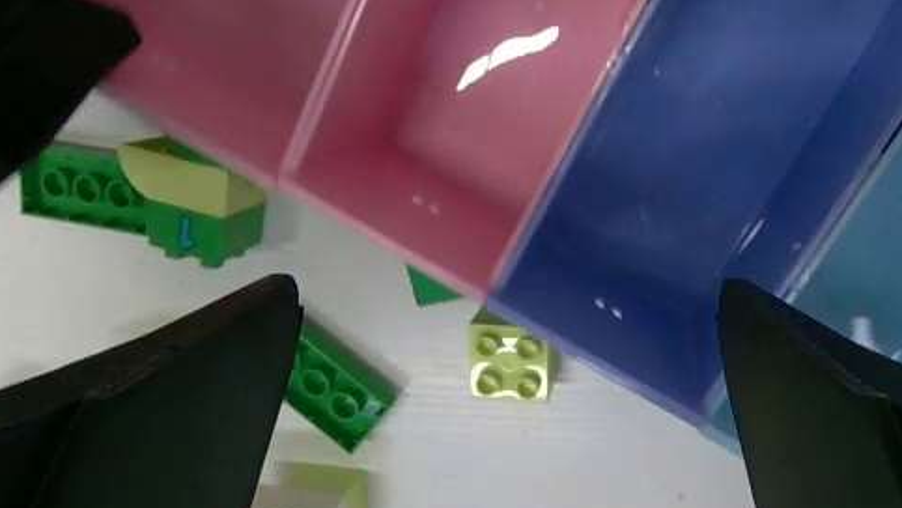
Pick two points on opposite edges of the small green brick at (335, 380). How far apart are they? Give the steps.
Real size ≈ 3.6 cm
Opposite edges: (304, 417), (356, 356)
Apparent size = √((356 - 304)² + (417 - 356)²) = 80 px
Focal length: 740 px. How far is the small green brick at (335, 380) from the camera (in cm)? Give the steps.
Depth = focal length × real size / apparent size = 740 × 3.6 / 80 = 33.3 cm
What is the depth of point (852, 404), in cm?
8.6
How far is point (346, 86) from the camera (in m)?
0.229
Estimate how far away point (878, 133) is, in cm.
19.8
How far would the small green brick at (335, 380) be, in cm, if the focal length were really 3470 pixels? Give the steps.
Depth = focal length × real size / apparent size = 3470 × 3.6 / 80 = 156.2 cm
